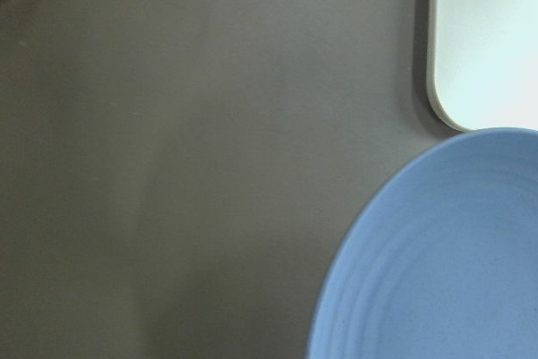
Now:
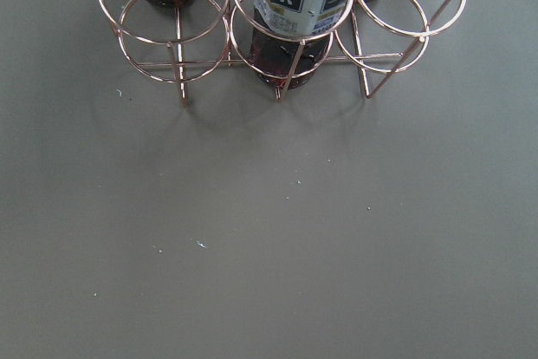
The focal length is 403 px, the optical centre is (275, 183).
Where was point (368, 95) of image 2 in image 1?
out of view
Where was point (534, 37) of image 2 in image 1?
[348, 17]
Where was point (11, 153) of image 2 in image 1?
out of view
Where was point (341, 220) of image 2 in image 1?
out of view
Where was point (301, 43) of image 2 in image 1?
out of view
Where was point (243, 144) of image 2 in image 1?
out of view
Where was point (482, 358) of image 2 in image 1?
out of view
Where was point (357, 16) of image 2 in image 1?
out of view
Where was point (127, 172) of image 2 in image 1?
out of view
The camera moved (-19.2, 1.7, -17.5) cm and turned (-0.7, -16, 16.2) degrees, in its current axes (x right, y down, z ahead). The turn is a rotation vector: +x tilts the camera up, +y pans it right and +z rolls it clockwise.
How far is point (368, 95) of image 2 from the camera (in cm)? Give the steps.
Match in image 1: out of view, so can't triangulate
Depth: about 39.5 cm
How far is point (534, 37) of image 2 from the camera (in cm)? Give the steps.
Match in image 1: (348, 17)
Lens distortion: small
Corrected for the turn = (348, 17) rotated by (0.7, 16, -16.2) degrees = (416, -34)
Shift in x = 416 - 534 = -118 px
Pixels from centre = 416 - 275 = 141 px
Depth = (focal length * move right - pixels from centre * move ahead) / shift = (403 * (-19.2) - 141 * (-17.5)) / (-118) = (-7737.6 - (-2467.5)) / (-118) = -5270.1 / (-118) = 44.7 cm
